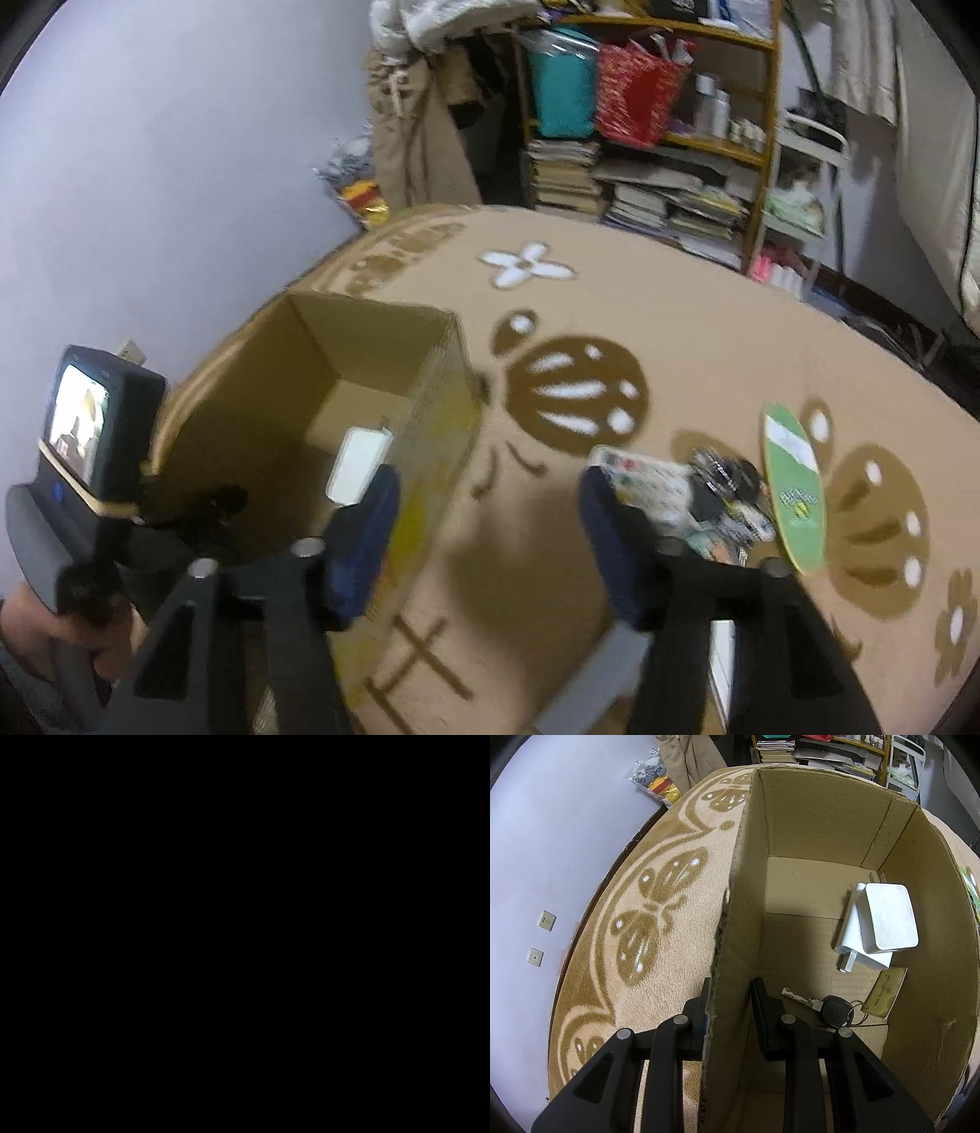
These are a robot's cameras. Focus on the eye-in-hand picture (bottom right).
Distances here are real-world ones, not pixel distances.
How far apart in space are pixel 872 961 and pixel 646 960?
0.22 meters

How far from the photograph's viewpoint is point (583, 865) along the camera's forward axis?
0.69 metres

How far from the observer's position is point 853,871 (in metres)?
0.17

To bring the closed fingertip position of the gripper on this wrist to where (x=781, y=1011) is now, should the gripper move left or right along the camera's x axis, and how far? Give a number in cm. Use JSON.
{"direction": "right", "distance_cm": 2.4}

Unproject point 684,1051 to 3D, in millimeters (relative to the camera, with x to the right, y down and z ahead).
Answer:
(-19, 46, 62)

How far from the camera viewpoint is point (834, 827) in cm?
12.8

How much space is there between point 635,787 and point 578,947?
3.261 feet

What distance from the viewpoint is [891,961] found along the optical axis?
126 millimetres

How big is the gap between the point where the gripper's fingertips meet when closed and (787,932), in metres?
0.07

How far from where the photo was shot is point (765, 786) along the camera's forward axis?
4.16 inches

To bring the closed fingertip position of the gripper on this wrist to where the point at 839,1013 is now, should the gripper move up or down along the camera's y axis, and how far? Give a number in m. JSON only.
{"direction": "down", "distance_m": 0.030}

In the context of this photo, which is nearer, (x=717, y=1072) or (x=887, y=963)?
(x=717, y=1072)

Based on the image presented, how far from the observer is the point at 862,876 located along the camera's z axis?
6.40 inches

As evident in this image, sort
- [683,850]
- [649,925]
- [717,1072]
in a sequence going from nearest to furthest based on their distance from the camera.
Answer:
1. [717,1072]
2. [649,925]
3. [683,850]

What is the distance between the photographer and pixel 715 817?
25.9 cm

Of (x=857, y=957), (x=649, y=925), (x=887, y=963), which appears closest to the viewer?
(x=887, y=963)

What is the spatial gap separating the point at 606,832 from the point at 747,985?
1.07m

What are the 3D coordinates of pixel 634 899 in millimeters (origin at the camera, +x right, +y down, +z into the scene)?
(-139, -50, 239)

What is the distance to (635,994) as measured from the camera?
18.5 cm

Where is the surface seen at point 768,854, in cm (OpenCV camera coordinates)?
(3.7, -8.3, 18.0)

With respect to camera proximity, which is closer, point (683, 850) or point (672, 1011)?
point (672, 1011)

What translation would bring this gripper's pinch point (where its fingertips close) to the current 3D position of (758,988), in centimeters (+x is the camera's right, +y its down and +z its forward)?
(1.5, -0.6, -2.9)

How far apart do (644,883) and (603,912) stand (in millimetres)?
90

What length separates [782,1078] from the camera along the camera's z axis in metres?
0.12

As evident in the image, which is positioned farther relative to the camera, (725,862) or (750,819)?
(725,862)

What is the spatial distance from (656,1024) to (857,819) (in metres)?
0.27

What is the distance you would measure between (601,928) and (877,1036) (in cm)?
36.8
